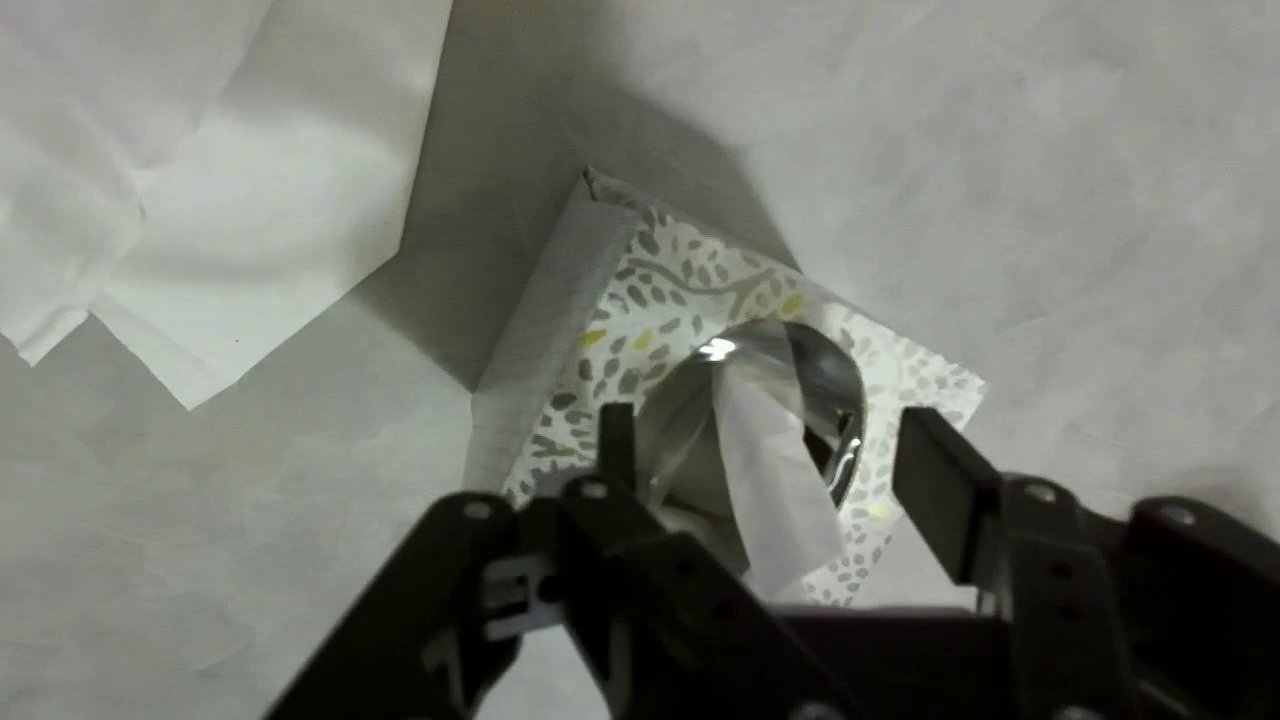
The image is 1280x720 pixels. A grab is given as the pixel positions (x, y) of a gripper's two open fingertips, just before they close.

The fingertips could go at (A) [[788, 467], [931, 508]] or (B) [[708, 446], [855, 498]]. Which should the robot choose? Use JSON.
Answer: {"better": "B", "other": "finger_hits_object"}

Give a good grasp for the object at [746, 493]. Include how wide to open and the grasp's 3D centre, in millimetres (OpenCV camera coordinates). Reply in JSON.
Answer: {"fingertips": [[707, 447], [856, 494]], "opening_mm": 41, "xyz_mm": [33, 25, 170]}

